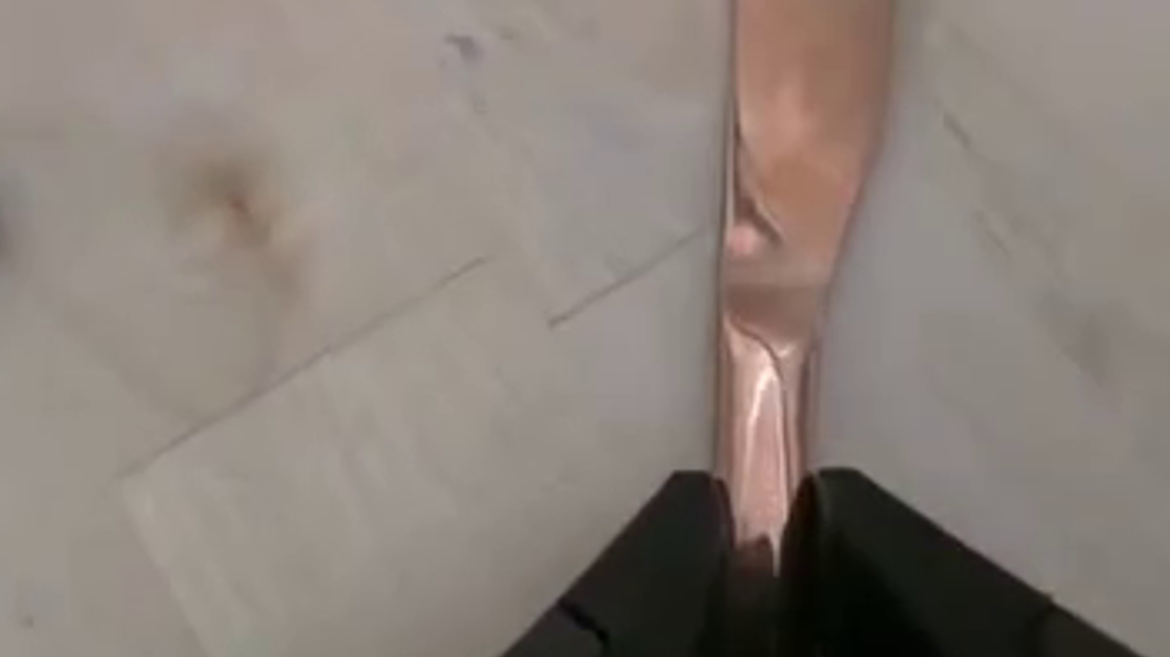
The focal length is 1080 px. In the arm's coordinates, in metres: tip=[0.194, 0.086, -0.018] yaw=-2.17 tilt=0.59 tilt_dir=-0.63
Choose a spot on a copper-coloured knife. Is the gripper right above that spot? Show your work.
Copper-coloured knife: at (791, 25)
Going straight down, the gripper lands at: (758, 513)
Error right in the picture ≈ 0.005 m
Error up in the picture ≈ 0.057 m
Picture right, in the arm's axes = (cos(yaw), sin(yaw)) = (cos(-2.17), sin(-2.17)) = (-0.564, -0.826)
Picture up, in the arm's axes = (-sin(yaw), cos(yaw)) = (0.826, -0.564)
Move = error right × picture right + error up × picture up = 0.005 × (-0.564, -0.826) + 0.057 × (0.826, -0.564) = (0.044, -0.036) m
Target = tip + move = (0.194, 0.086) + (0.044, -0.036) = (0.238, 0.050) m
Distance to move = √(0.044² + (-0.036)²) = 0.057 m
Lined up (within 0.02 m)? 0.057 ≥ 0.02, so no
